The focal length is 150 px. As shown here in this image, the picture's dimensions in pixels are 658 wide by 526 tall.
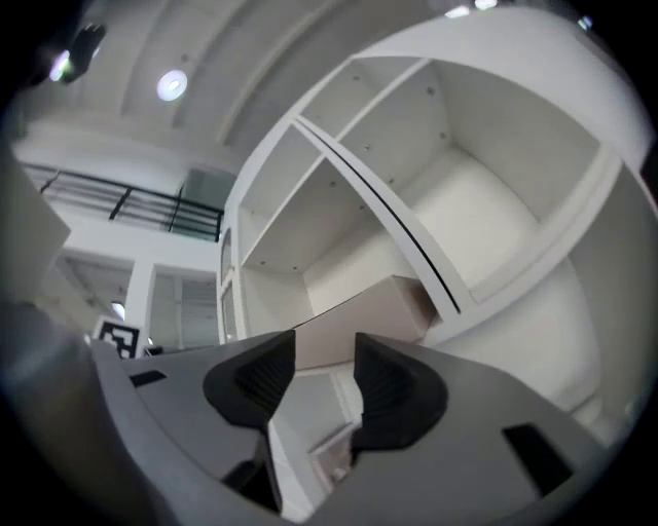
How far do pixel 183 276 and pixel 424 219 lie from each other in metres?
2.34

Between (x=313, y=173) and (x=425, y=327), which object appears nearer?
(x=425, y=327)

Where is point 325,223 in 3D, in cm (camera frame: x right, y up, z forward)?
(-0.8, 10.1, 42.3)

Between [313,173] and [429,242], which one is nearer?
[429,242]

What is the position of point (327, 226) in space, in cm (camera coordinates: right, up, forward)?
(-0.2, 9.5, 43.5)

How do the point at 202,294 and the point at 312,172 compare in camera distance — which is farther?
the point at 202,294

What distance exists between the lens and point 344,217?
42.9 cm

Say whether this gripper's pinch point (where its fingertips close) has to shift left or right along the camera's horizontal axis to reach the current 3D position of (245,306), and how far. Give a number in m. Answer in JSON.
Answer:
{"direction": "left", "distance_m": 0.218}

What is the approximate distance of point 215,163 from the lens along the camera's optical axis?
253.1 centimetres

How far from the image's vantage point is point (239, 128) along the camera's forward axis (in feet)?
7.18

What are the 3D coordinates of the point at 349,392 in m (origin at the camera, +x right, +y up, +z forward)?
(0.069, -0.438, 0.414)

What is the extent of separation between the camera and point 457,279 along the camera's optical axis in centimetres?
11.6

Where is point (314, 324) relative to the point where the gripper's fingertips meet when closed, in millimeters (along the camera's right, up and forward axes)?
(-10, -25, 72)

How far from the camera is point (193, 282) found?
64.60 inches

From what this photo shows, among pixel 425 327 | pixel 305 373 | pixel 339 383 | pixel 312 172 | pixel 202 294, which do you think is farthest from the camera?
pixel 202 294

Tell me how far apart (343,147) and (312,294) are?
482mm

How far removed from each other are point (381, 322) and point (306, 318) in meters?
0.43

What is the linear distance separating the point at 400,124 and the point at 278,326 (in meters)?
0.58

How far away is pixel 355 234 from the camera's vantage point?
0.49 meters

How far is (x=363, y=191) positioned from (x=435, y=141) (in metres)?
0.32

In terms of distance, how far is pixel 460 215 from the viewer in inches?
11.73

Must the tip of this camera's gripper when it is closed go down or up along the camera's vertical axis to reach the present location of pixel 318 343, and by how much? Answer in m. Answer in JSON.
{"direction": "down", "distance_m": 0.047}

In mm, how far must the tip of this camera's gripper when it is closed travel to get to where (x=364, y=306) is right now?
56

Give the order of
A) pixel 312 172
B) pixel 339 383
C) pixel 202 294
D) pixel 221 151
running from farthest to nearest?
1. pixel 221 151
2. pixel 202 294
3. pixel 339 383
4. pixel 312 172

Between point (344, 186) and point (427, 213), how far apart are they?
0.732 feet

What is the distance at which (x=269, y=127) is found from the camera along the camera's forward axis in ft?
7.79

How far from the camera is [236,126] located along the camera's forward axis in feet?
7.01
